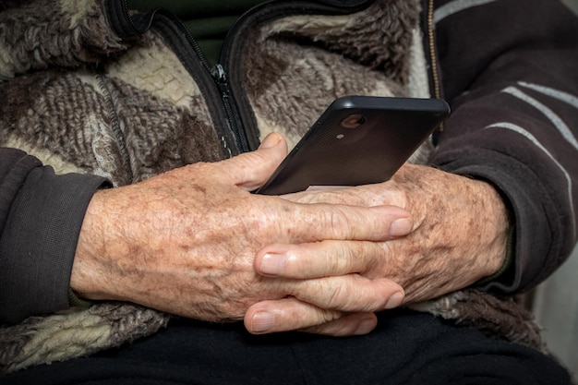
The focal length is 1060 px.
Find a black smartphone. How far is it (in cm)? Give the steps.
Position in the image: (357, 142)
Endpoints: (256, 192), (446, 103)
Span in pixels = √((446 − 256)² + (192 − 103)²) = 210 px
True span ≈ 12.4 cm
Depth = focal length × true span / span in pixels = 1060 × 12.4 / 210 = 62.6 cm
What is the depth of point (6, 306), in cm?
62.3
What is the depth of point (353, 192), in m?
0.681
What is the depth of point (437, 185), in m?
0.715
